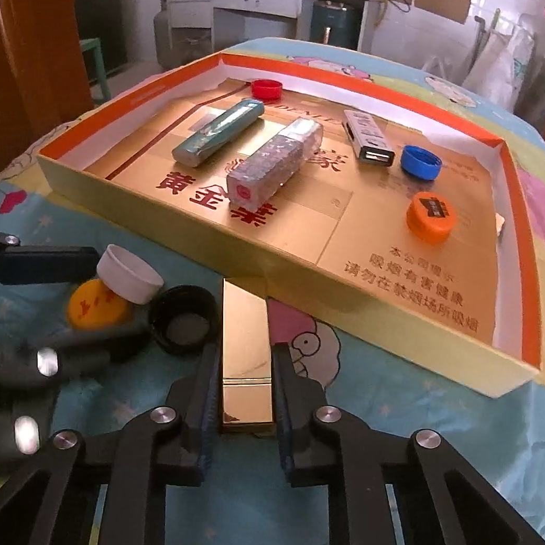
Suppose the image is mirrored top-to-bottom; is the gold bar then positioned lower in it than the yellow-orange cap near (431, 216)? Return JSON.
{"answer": "no"}
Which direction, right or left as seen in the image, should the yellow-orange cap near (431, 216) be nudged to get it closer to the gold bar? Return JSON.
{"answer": "left"}
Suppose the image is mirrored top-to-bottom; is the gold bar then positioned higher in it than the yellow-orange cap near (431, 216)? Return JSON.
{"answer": "yes"}
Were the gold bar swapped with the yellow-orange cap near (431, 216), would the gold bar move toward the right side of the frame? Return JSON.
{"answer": "yes"}
